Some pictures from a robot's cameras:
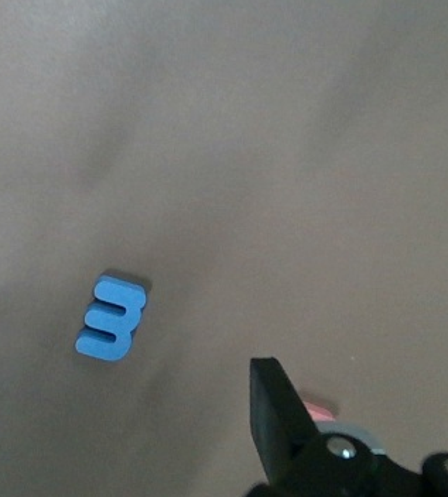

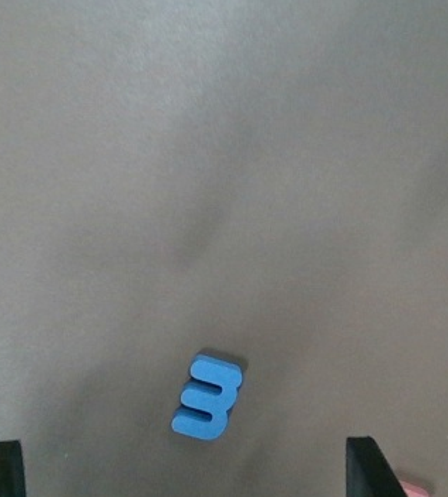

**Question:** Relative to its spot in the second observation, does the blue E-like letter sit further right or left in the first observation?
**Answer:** Left.

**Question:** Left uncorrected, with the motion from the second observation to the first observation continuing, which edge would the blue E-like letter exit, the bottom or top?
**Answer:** Top.

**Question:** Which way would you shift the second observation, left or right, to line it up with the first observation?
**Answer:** Left.

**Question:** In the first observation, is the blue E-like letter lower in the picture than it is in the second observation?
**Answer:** No.

